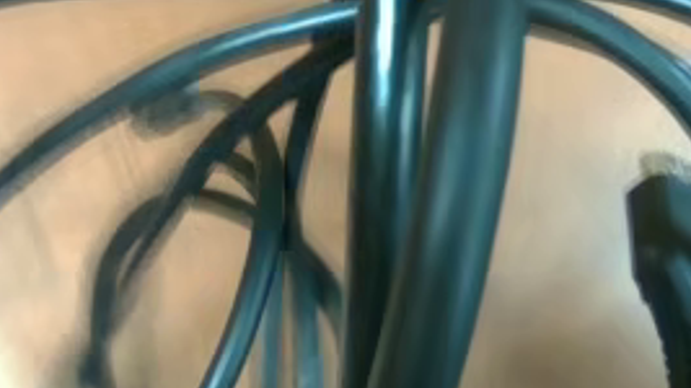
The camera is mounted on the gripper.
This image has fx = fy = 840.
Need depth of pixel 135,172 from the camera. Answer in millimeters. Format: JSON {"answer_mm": 288}
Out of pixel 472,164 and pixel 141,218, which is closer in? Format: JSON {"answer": "pixel 472,164"}
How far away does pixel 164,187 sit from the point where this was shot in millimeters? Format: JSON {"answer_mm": 288}
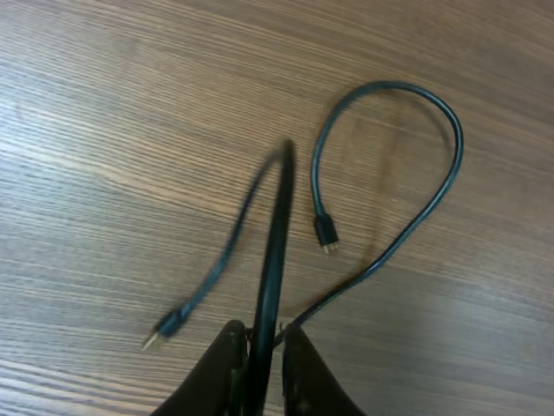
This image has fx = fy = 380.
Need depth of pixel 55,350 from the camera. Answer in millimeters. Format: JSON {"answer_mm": 235}
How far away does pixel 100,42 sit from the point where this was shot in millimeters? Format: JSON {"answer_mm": 243}
